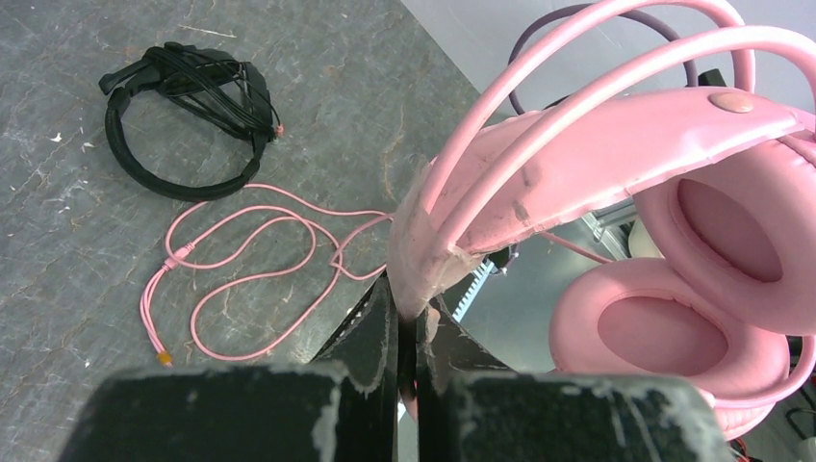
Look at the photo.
Which horizontal direction does the pink headphones at (x=703, y=149) take toward the black headphones at (x=182, y=71) in this image, right or left?

Left.

Is the black headphones at (x=182, y=71) narrow enough for a 70 millimetres grip?

No.

Looking at the pink headphones at (x=703, y=149), would the black headphones at (x=182, y=71) have to come closer to the camera or go farther from it to end up there?

Closer.

Say whether the black headphones at (x=182, y=71) appears up or down from the pink headphones at (x=703, y=149) in the image.

Up.

